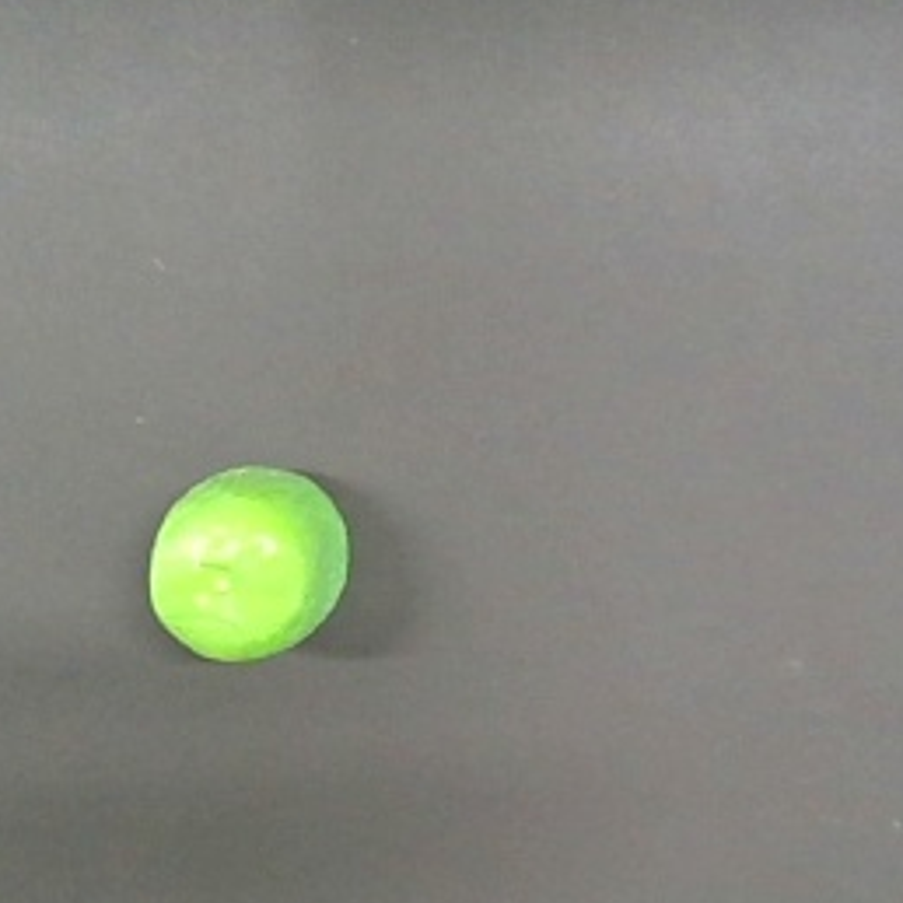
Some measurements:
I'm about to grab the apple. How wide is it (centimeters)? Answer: 7.7
